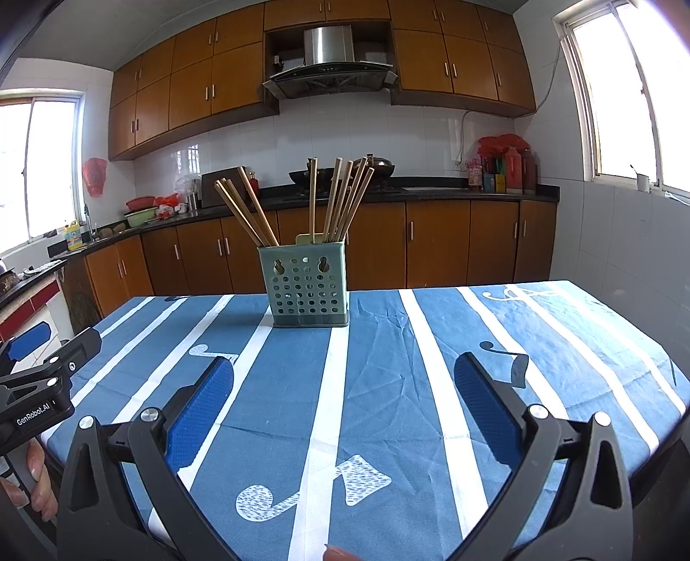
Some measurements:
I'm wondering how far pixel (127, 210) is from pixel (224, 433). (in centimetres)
273.8 cm.

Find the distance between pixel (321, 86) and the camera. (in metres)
1.543 m.

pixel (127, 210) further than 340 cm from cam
No.

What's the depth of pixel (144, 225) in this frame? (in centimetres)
164.1 cm.

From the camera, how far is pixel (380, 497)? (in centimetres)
16.6 cm.

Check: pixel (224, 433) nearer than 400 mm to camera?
Yes.

